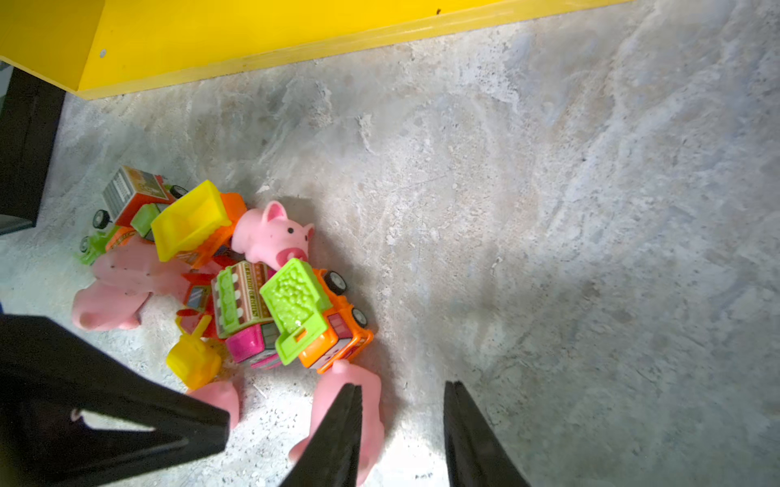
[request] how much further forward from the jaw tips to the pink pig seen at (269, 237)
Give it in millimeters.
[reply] 58
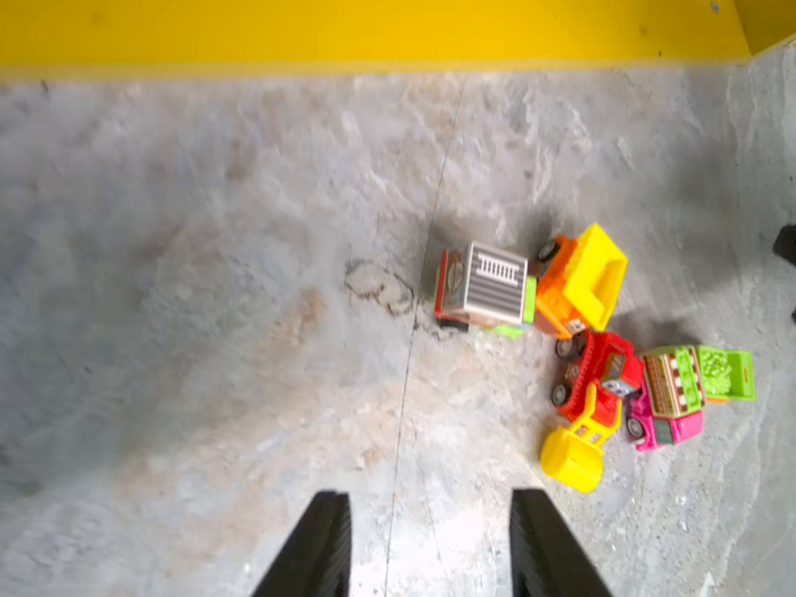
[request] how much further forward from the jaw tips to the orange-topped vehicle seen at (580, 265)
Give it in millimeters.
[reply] 122
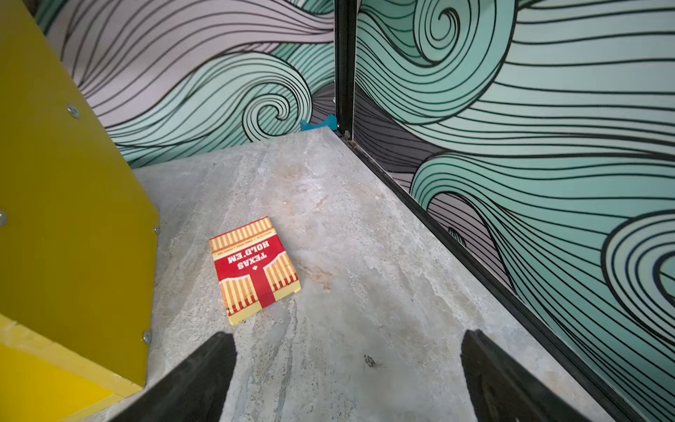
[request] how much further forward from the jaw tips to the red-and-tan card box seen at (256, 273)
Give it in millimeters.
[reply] 111
